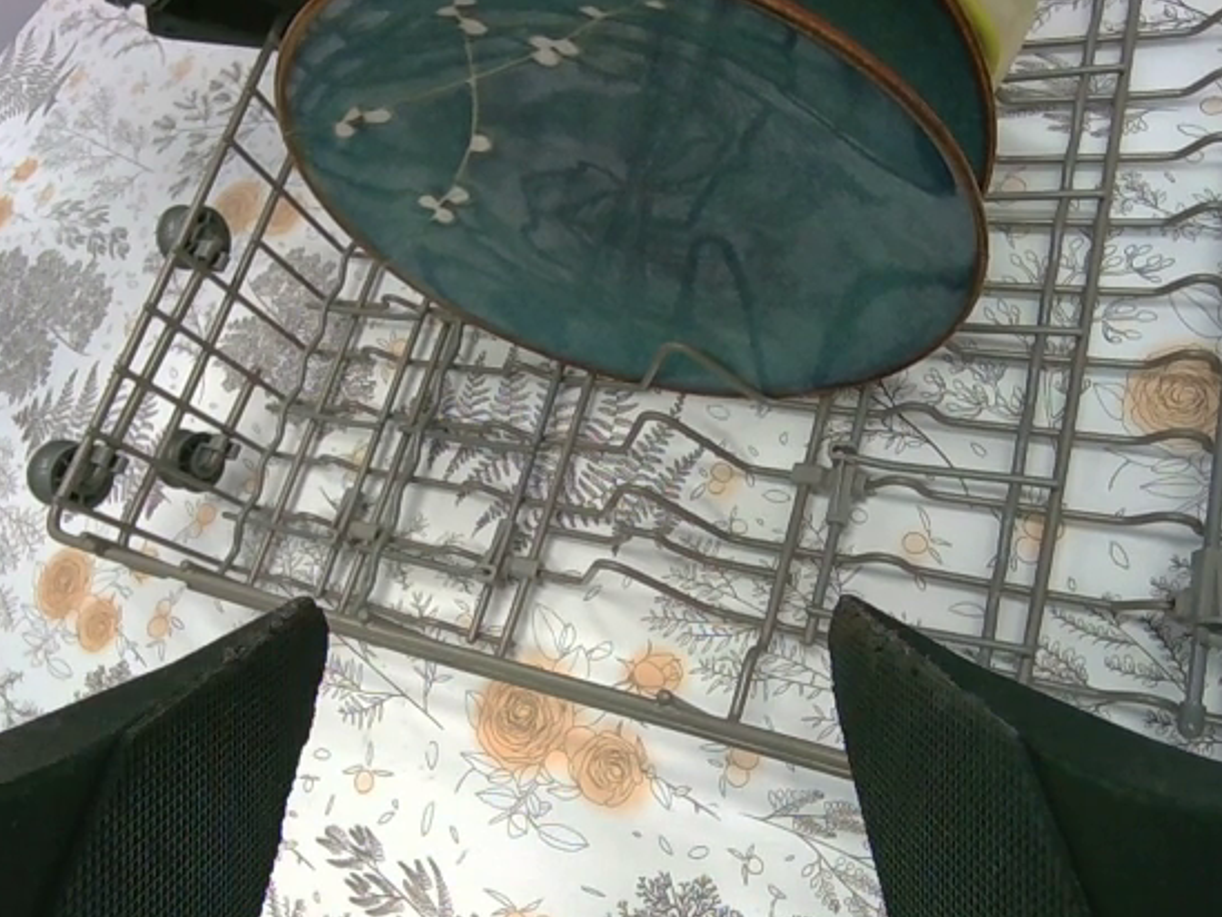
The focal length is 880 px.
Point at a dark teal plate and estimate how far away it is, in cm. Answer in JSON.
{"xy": [613, 159], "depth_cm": 23.5}
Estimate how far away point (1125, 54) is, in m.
0.340
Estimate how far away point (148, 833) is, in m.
0.088
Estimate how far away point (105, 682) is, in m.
0.436
